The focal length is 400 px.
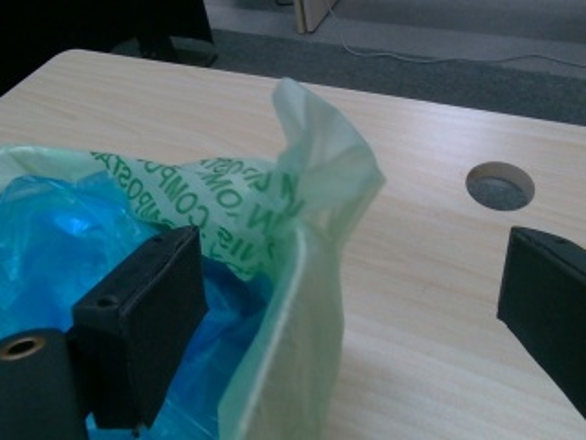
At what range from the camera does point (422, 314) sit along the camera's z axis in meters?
0.248

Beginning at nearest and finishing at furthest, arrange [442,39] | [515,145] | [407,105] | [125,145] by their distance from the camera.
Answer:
[515,145] < [407,105] < [125,145] < [442,39]

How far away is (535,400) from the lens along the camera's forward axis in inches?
8.22

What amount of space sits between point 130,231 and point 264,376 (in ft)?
0.220

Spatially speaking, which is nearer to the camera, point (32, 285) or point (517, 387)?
point (32, 285)

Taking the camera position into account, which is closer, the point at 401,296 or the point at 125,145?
the point at 401,296

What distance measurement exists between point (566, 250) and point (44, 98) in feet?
1.758

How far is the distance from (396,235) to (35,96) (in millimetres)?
443

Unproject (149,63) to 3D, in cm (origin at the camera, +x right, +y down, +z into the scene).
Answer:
(-16.9, -18.5, 47.9)

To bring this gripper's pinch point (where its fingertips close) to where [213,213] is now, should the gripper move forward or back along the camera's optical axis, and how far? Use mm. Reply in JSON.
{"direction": "forward", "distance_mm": 22}

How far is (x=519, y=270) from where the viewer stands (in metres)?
0.088

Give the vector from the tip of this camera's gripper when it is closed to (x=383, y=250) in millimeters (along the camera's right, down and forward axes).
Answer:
(50, 15, 168)

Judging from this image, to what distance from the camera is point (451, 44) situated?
1.481 meters

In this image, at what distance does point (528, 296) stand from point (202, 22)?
1.539 meters

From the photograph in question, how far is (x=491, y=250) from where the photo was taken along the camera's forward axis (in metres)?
0.265

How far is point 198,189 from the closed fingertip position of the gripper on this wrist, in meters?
0.056

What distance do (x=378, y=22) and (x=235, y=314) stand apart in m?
1.773

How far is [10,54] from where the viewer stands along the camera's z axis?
1.166 meters

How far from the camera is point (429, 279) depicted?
0.261 m

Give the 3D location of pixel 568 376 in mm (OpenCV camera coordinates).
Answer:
(53, 30, 74)

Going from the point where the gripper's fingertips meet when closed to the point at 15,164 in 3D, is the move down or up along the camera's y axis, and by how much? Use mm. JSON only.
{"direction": "up", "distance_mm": 30}

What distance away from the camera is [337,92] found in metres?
0.393

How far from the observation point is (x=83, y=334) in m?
0.065

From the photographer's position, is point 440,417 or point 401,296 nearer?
point 440,417

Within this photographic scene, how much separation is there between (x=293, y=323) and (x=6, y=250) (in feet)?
0.345

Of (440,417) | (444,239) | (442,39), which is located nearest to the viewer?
(440,417)

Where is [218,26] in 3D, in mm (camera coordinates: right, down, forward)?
(-329, -867, 1799)
